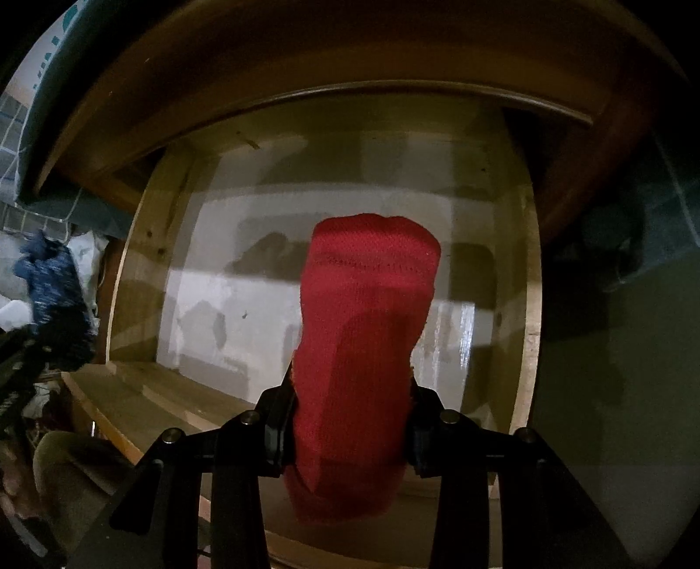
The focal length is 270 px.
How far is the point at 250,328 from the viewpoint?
23.0 cm

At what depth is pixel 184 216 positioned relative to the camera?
11.08 inches

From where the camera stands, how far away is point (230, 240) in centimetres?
25.5

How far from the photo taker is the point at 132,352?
22.4 centimetres

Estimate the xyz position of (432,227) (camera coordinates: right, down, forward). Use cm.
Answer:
(6.8, -5.7, 20.8)

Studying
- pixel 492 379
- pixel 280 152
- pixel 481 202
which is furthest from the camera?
pixel 280 152

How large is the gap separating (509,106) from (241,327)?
25.3 centimetres

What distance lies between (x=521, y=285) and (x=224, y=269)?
25.3 cm

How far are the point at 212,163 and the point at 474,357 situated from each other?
1.192 feet

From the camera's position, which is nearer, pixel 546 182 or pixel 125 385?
pixel 546 182

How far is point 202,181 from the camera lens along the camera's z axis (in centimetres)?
28.5

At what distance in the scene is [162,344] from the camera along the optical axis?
0.255m

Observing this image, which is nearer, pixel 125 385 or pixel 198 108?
pixel 198 108

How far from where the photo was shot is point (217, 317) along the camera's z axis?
241mm

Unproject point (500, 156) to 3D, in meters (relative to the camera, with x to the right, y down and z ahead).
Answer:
(0.118, -0.110, 0.166)

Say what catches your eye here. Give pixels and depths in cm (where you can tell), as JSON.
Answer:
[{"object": "rolled red underwear", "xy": [368, 337], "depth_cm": 8.5}, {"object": "blue underwear", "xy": [57, 302]}]

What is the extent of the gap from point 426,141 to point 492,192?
83 millimetres

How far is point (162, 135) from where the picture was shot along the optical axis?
11.6 cm
